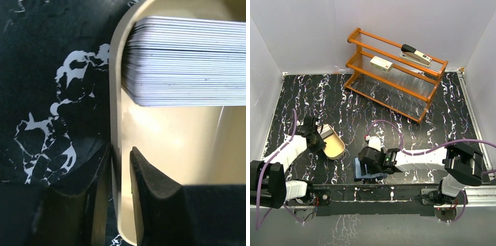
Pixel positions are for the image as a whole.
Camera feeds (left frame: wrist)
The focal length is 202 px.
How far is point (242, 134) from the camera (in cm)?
17.2
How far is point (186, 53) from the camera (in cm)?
9.5
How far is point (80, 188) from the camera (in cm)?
7.4
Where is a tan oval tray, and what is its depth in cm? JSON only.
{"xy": [167, 148], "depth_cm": 17.3}
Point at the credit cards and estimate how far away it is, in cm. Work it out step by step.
Location: (208, 61)
Edge pixels: (206, 20), (206, 105)
Span in the image = 105 - 20 = 85 px
Real span ≈ 4.1 cm
Distance from the camera = focal length · real span / span in the image = 202 · 4.1 / 85 = 9.7 cm
